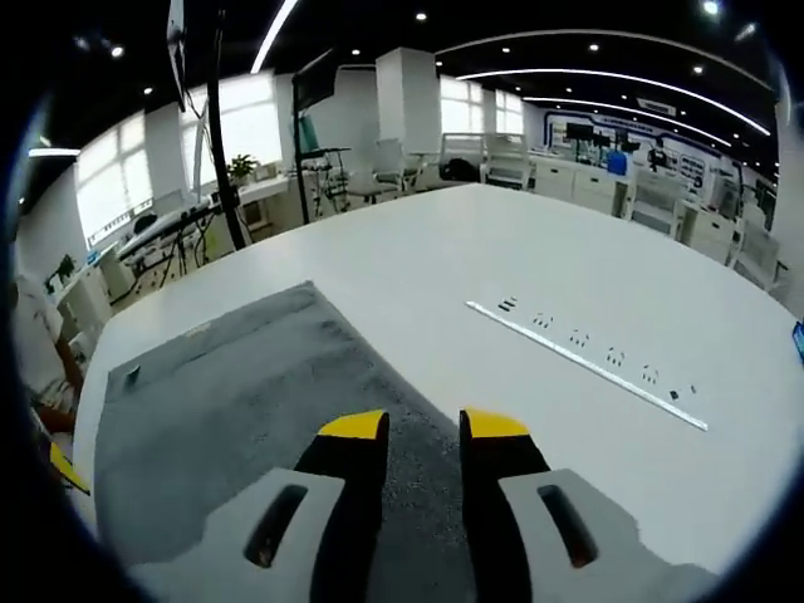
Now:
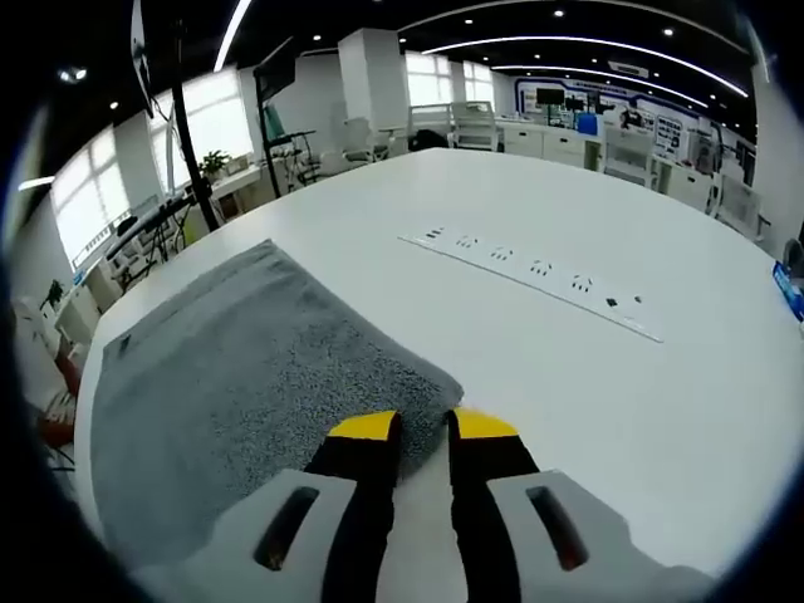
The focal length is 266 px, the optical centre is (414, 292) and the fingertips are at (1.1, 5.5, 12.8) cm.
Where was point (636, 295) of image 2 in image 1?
[690, 385]
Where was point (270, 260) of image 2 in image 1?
[311, 312]
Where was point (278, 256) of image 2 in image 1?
[320, 308]
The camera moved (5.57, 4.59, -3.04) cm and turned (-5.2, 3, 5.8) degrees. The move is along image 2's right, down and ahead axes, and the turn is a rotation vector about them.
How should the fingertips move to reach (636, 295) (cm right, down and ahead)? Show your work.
In image 1: (690, 385)
Lens distortion: too large to triangulate
Estimated depth ~ 18.0 cm
Right of the camera ~ 20.3 cm
Down from the camera ~ 0.3 cm
From the fingertips = (right, down, depth) - fingertips = (20.3, 0.3, 18.0) - (1.1, 5.5, 12.8) = (19.2, -5.2, 5.2) cm
If I closed now, would that point be between the fingertips? no
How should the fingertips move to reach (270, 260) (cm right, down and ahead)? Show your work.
In image 1: (311, 312)
Lens distortion: too large to triangulate
Estimated depth ~ 28.1 cm
Right of the camera ~ -17.0 cm
Down from the camera ~ -3.7 cm
From the fingertips = (right, down, depth) - fingertips = (-17.0, -3.7, 28.1) - (1.1, 5.5, 12.8) = (-18.1, -9.2, 15.3) cm
If I closed now, would that point be between the fingertips? no
